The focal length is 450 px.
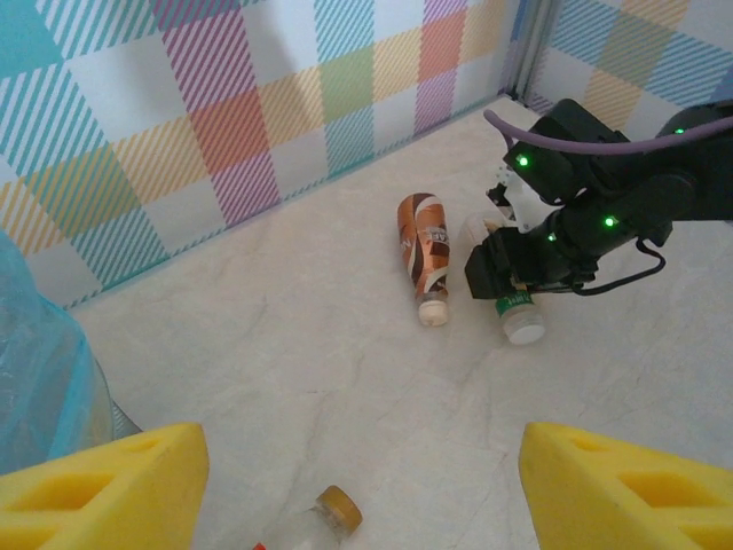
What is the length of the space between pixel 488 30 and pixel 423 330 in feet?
1.69

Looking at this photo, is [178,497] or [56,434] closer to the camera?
[178,497]

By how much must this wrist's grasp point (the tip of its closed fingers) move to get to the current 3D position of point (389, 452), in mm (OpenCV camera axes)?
(28, 135, 342)

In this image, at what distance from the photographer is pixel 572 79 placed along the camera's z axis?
0.77 meters

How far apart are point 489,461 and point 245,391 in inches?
10.04

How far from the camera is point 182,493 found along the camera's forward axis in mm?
82

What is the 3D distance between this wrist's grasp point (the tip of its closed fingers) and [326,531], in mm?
323

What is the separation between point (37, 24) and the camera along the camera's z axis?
0.37 meters

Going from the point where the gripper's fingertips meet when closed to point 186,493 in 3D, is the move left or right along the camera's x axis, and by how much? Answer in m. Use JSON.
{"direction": "left", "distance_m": 0.033}

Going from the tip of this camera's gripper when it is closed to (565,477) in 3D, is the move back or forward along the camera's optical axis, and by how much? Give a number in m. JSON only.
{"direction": "back", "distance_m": 0.018}

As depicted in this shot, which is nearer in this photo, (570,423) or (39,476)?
(39,476)

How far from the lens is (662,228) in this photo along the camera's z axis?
12.73 inches

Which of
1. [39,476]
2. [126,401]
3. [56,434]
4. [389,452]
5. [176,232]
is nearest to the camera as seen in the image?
[39,476]

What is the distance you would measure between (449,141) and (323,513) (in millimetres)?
578

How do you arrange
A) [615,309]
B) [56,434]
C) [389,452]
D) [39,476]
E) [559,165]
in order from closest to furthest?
[39,476] < [56,434] < [559,165] < [389,452] < [615,309]

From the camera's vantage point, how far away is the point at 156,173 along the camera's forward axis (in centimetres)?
51.8

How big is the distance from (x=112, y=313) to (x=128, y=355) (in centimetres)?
6.7

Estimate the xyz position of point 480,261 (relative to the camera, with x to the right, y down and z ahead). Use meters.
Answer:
(0.126, -0.015, 0.472)

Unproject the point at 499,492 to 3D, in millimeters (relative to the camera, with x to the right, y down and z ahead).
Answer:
(129, 199, 412)

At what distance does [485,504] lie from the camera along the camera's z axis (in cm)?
40.6

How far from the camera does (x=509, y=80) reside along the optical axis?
83.0 cm

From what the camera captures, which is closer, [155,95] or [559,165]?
[559,165]

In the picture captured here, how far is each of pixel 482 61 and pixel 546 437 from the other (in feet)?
2.62

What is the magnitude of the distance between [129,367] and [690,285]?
672mm

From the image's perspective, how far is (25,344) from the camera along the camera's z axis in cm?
20.4

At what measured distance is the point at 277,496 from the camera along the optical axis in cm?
41.1

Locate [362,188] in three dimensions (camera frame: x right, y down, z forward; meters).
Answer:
(0.004, -0.130, 0.664)
